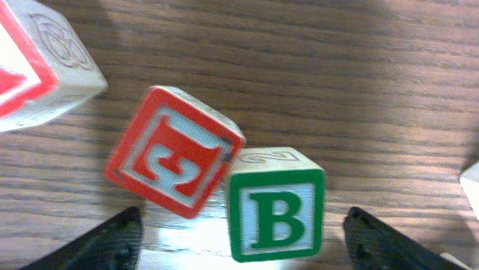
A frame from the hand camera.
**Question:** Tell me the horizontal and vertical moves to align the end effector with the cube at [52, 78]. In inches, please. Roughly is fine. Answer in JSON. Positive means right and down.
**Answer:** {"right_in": -2, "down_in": -2}

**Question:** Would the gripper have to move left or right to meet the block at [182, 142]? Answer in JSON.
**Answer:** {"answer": "left"}

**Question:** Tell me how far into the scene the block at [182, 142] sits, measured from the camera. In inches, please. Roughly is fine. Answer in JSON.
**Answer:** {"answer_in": 3}

